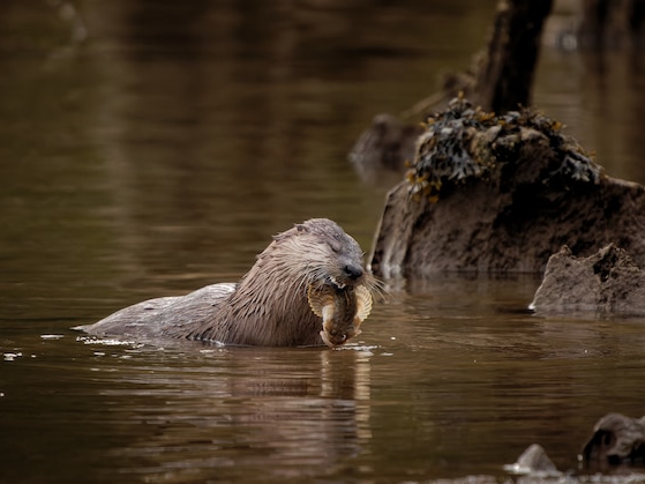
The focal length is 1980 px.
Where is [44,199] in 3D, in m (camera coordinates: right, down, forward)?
(-3.00, -0.46, 21.37)

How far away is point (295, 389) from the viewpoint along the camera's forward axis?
434 inches

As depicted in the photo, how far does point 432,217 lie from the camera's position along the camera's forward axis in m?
16.5

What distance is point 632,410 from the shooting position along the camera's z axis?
10181mm

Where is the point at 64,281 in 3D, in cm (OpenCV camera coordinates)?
(-205, 31, 1570)

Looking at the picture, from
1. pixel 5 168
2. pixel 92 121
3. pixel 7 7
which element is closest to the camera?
pixel 5 168

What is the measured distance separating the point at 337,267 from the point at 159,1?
40761 mm

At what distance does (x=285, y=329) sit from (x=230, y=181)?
34.8 feet

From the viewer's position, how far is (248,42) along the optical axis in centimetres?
4284

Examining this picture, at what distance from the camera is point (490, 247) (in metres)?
16.4

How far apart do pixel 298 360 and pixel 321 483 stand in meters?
3.45

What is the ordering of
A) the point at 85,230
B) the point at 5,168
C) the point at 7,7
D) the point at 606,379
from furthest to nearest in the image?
the point at 7,7, the point at 5,168, the point at 85,230, the point at 606,379

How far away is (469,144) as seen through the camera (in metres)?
16.3

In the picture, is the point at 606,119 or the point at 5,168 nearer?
the point at 5,168

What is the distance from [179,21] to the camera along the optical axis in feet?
153

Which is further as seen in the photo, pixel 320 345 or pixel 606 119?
pixel 606 119

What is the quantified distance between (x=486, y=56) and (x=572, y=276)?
794cm

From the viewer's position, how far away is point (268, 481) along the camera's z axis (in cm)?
864

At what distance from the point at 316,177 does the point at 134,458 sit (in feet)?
46.8

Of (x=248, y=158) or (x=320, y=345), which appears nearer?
(x=320, y=345)

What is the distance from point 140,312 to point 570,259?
3.20 m

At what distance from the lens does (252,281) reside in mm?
12507

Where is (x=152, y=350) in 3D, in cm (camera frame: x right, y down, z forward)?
(-106, 68, 1238)
